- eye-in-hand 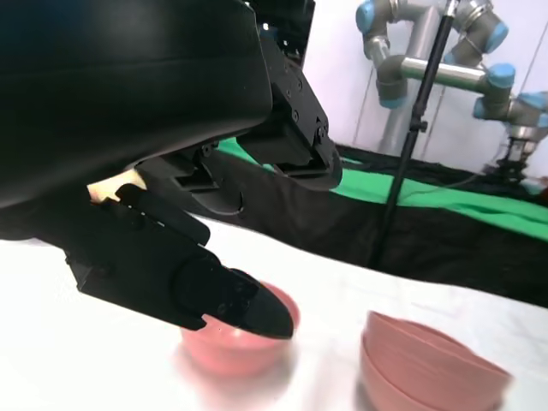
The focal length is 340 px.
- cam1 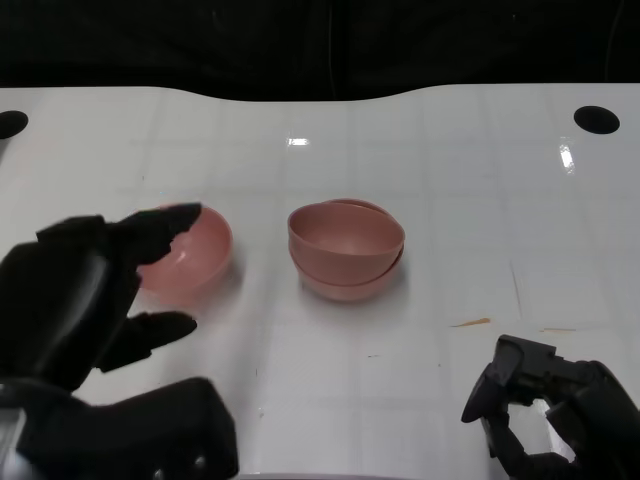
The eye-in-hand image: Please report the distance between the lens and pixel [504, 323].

Approx. 51.0 centimeters

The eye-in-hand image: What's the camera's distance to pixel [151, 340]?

Approx. 32.4 centimeters

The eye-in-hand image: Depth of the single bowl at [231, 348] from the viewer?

Approx. 26.1 centimeters

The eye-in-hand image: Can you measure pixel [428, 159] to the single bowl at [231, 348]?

Approx. 171.1 centimeters

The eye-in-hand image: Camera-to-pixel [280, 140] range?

Approx. 12.1 centimeters

